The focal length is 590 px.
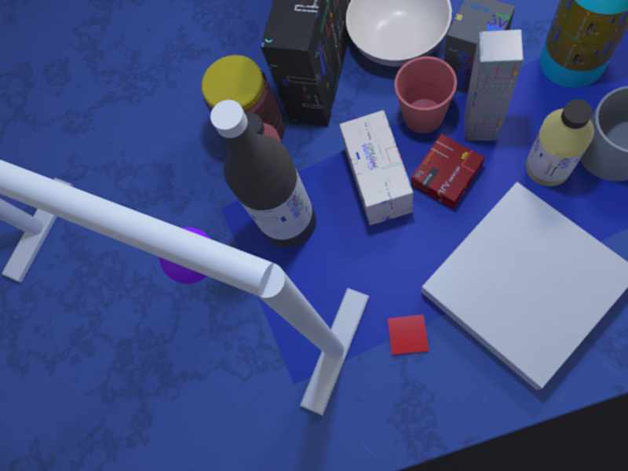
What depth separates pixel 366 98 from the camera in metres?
0.859

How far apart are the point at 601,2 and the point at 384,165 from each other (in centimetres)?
30.2

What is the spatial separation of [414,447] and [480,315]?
0.583 ft

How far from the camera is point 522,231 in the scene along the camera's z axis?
2.399 feet

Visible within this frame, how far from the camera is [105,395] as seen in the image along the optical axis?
78.2 cm

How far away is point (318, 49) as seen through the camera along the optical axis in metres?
0.725

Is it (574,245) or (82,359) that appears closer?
(574,245)

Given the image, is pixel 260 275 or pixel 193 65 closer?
pixel 260 275

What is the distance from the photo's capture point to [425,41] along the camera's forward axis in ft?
2.838

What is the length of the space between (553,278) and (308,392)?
0.330 m

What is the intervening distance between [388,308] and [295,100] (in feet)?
1.004

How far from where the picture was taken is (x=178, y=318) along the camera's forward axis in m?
0.800

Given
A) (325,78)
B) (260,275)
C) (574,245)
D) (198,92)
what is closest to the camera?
(260,275)

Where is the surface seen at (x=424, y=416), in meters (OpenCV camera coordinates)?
(0.134, 0.220, 0.714)

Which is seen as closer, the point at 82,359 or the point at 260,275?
the point at 260,275

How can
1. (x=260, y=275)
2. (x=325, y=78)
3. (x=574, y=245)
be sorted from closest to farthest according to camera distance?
1. (x=260, y=275)
2. (x=574, y=245)
3. (x=325, y=78)

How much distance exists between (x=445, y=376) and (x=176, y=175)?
474 mm

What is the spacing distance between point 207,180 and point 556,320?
50.6 cm

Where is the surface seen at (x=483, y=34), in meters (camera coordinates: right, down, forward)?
(0.187, -0.222, 0.646)

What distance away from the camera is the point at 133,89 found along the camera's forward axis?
36.47 inches

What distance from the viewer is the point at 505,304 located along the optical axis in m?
0.707

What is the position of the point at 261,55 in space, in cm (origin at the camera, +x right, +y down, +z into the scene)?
(-8.2, -28.0, 91.0)

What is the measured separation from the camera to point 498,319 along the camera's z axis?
0.703 meters
